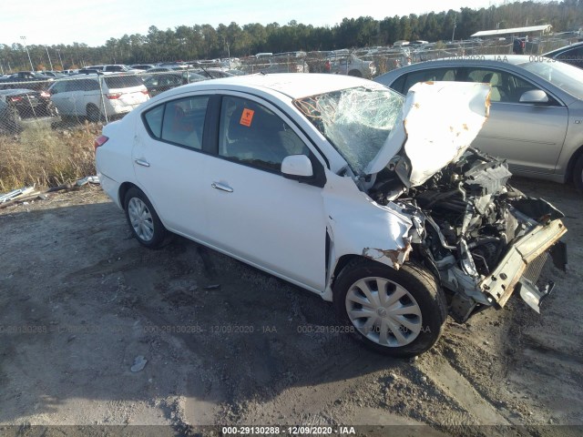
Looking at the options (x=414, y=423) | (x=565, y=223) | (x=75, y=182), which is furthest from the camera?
(x=75, y=182)

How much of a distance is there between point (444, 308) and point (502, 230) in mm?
872

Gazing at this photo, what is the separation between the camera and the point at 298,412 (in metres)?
2.61

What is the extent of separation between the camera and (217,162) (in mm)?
3510

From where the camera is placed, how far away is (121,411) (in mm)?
2709

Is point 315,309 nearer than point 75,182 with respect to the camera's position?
Yes

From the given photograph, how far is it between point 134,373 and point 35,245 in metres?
3.04

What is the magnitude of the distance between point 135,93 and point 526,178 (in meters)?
11.6

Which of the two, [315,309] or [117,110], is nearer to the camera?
[315,309]

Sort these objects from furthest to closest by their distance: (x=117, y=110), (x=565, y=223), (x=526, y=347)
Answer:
(x=117, y=110), (x=565, y=223), (x=526, y=347)

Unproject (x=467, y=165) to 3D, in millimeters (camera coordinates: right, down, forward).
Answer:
(1473, -445, 3518)

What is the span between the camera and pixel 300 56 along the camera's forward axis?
25.3 metres

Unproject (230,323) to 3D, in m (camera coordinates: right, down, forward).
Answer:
(-0.50, 0.86, 3.44)

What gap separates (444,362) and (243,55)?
64.3 meters

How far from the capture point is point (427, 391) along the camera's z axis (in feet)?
8.79

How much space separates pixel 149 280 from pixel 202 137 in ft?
5.09

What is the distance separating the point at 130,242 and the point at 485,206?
3.84 m

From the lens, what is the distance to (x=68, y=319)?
3.67 m

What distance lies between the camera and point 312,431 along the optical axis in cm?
249

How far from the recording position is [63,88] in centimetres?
1450

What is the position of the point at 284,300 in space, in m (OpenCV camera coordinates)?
(-0.06, 0.72, 3.67)

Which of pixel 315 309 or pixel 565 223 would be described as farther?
pixel 565 223

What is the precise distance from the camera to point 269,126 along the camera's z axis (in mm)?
3268
